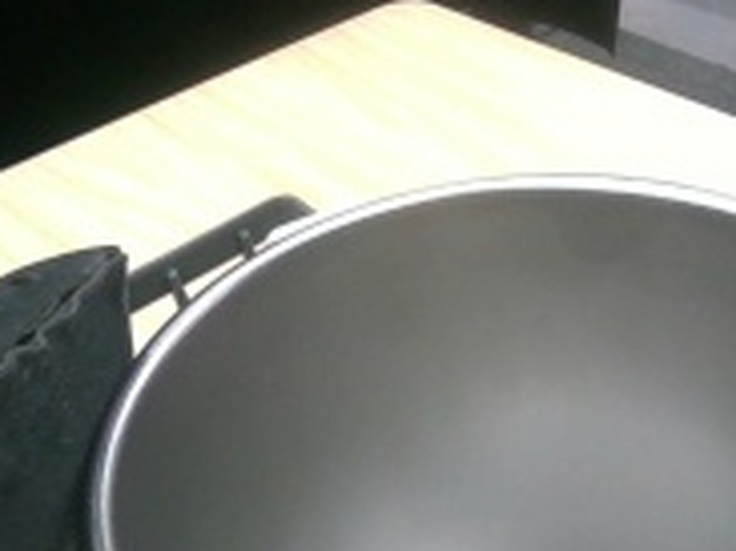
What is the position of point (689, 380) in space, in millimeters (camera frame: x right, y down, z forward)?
(42, 14, 111)

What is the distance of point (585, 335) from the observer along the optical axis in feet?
0.385

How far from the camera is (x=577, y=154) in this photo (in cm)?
40.4

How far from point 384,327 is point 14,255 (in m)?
0.332

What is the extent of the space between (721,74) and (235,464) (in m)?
1.797

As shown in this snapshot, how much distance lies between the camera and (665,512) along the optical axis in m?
0.116

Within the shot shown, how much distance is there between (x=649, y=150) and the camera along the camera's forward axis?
39.8 cm

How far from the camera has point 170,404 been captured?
92 millimetres

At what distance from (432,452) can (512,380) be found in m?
0.015

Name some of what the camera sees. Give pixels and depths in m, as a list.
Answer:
- grey metal bowl [577, 424]: 0.121 m

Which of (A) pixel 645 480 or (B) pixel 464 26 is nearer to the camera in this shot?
(A) pixel 645 480

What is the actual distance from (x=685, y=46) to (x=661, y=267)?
1.862 meters

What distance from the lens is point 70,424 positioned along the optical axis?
82mm

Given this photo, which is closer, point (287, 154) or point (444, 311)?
point (444, 311)

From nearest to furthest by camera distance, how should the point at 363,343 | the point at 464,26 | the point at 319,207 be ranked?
the point at 363,343 < the point at 319,207 < the point at 464,26

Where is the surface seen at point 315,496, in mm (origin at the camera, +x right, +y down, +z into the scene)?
(-6, 27, 110)

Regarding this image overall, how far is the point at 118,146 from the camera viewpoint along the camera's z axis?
466mm

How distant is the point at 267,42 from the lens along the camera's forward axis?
41.56 inches
